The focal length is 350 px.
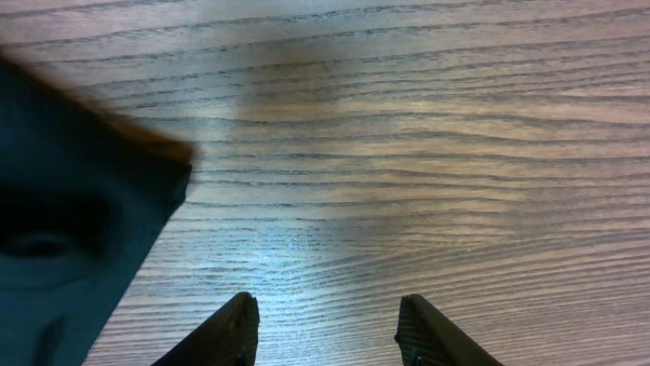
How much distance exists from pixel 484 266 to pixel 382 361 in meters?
0.076

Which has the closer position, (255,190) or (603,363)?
(255,190)

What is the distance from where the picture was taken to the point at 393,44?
0.437 feet

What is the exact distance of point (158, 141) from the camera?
13.8 centimetres

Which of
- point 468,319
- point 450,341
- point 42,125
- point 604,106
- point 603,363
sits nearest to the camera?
point 450,341

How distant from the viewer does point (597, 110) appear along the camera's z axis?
151 mm

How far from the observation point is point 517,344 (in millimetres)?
199

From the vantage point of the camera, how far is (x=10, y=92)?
122 millimetres

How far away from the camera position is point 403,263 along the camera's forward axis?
0.170 metres

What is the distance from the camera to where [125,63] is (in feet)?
0.414

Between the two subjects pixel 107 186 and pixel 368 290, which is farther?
pixel 368 290

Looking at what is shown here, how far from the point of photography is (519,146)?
0.504 feet

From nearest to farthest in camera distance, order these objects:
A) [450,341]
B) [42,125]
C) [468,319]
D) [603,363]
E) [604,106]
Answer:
[450,341] → [42,125] → [604,106] → [468,319] → [603,363]

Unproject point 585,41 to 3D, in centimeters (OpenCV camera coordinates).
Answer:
(10.5, -5.7, 14.0)

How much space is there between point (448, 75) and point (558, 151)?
6.6cm

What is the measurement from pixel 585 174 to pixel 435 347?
14.4cm

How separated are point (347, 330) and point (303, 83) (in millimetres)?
126

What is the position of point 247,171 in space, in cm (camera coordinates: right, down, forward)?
(-3.2, -0.5, 14.5)

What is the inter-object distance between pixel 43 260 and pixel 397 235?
150 mm

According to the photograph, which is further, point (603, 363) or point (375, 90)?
point (603, 363)

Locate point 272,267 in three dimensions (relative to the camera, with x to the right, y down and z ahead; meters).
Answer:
(-0.024, 0.039, 0.163)

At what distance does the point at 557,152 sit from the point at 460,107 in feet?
0.176

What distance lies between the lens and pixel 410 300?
0.282 ft
